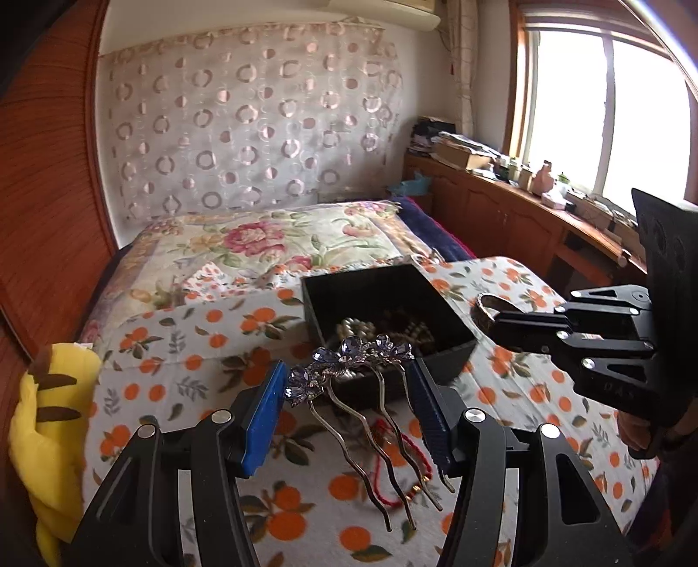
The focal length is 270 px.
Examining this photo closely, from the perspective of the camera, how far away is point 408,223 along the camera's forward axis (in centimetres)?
126.9

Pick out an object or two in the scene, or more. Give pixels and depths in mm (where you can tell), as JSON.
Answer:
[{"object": "bangle", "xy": [486, 303]}, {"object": "black box", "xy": [384, 305], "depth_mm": 300}, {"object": "orange-print bedspread", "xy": [175, 370], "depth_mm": 228}, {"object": "jewelled hair comb", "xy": [350, 362], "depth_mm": 122}]

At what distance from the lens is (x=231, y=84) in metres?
1.292

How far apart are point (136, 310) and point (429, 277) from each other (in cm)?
74.9

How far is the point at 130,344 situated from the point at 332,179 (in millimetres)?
2041

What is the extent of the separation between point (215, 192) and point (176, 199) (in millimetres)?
327

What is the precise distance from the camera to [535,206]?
109.5 centimetres

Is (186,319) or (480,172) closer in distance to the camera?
(186,319)

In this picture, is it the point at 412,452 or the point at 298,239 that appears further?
the point at 298,239

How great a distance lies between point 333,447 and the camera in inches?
7.40

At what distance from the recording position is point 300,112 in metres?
1.605

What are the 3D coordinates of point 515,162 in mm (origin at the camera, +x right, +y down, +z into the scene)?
(1151, -929, 1411)

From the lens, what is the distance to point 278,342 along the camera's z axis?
273 mm

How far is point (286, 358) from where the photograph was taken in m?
0.257

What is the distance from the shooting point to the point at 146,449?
2.04 inches

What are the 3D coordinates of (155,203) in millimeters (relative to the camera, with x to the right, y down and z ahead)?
(-1478, -713, 1572)

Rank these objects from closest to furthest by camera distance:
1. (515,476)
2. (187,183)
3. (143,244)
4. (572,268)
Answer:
(515,476)
(143,244)
(572,268)
(187,183)

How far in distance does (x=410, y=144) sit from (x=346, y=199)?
762 mm
